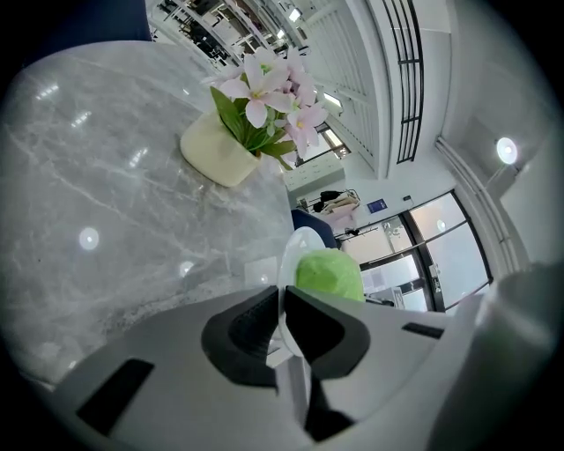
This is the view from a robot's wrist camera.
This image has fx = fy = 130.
Give me the range from the camera to the spot at pixel (297, 224). (Unit: centimeters) A rough figure will do. Write numbers in words. Seventy-six centimetres.
What distance is the spot at pixel (229, 279) from the camera at? (Unit: centimeters) A rough figure will do. Write numbers in words. Nineteen centimetres.
camera to the spot at pixel (330, 142) distance pls
(Unit: centimeters) A rough figure will do. Write numbers in words. Four hundred forty-six centimetres.
